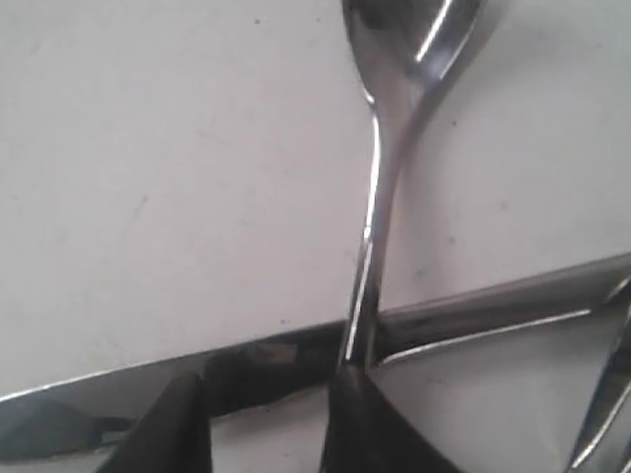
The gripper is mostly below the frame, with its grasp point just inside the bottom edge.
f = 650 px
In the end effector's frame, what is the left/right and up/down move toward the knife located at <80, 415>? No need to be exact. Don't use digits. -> Three centimetres left / zero centimetres up
